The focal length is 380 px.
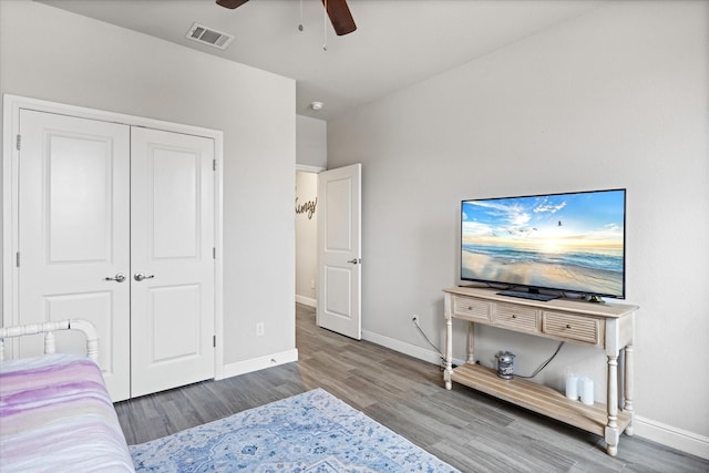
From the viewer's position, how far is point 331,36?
2869mm

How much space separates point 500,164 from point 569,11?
112 cm

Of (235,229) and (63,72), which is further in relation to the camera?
(235,229)

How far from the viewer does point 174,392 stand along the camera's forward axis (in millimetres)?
2988

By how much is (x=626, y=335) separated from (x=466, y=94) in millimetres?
2247

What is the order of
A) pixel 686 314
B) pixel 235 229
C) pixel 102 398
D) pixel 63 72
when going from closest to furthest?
1. pixel 102 398
2. pixel 686 314
3. pixel 63 72
4. pixel 235 229

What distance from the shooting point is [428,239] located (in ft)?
12.2

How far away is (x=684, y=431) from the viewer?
2.19 m

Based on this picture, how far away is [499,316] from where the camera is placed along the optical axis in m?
2.68

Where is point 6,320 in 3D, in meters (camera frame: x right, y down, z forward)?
(-2.23, 0.54, 2.40)

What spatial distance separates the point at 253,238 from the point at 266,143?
0.91m

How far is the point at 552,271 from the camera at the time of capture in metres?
2.53

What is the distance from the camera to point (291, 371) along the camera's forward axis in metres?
3.44

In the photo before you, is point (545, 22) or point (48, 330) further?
point (545, 22)

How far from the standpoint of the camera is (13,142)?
2422 mm

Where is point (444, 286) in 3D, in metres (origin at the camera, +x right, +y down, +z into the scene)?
(0.85, 0.47, 3.55)

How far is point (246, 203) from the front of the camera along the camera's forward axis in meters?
3.42

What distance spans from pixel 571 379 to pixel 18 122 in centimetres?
400

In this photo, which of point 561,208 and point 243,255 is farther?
point 243,255

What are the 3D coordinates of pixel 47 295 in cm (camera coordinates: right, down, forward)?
(-207, 40, 254)

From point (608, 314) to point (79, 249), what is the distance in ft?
11.2

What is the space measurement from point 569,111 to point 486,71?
0.83 metres

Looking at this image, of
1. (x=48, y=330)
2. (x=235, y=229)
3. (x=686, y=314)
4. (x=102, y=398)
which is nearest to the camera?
(x=102, y=398)
